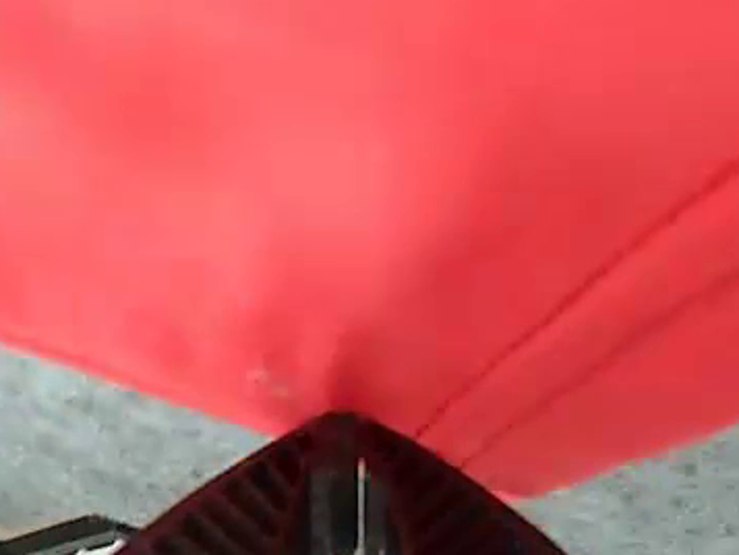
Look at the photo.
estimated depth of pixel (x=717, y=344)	13.1 centimeters
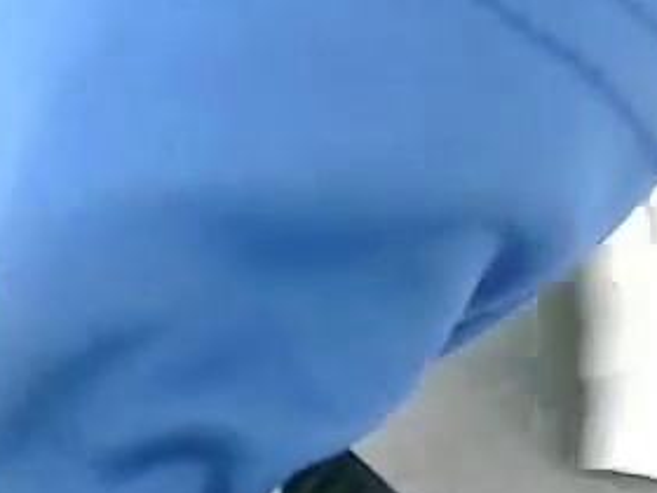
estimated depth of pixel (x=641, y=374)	22.5 centimeters
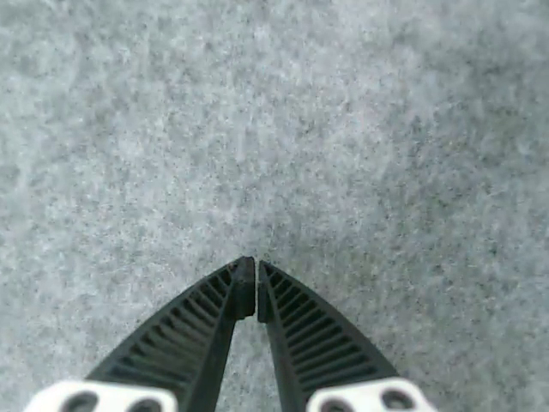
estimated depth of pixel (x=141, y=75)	14.2 centimeters
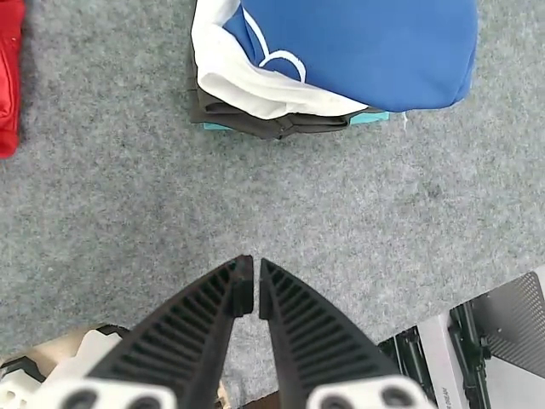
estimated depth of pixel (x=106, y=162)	24.1 centimeters
